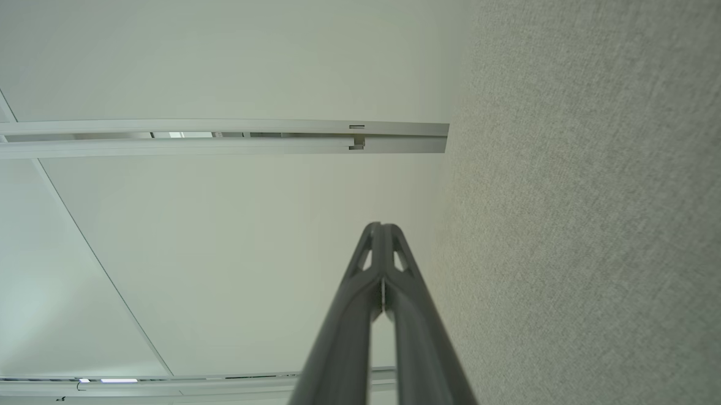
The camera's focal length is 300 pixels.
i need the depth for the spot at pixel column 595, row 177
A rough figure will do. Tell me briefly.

Estimated at 15 centimetres.

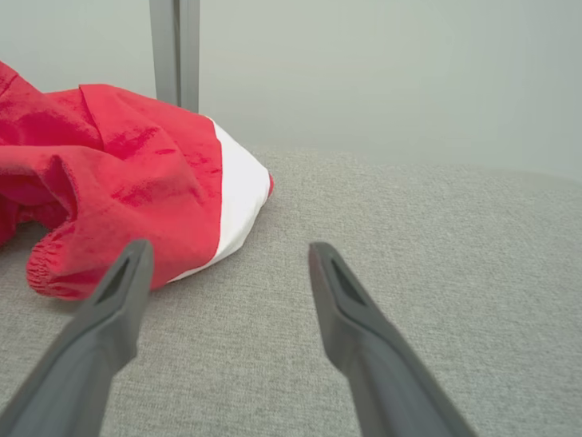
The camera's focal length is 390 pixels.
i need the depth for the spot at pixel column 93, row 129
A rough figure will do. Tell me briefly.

Estimated at 23 centimetres.

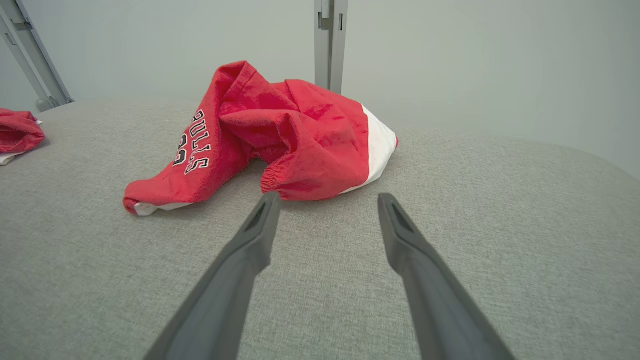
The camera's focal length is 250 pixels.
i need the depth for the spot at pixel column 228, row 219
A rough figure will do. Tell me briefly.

Estimated at 22 centimetres.

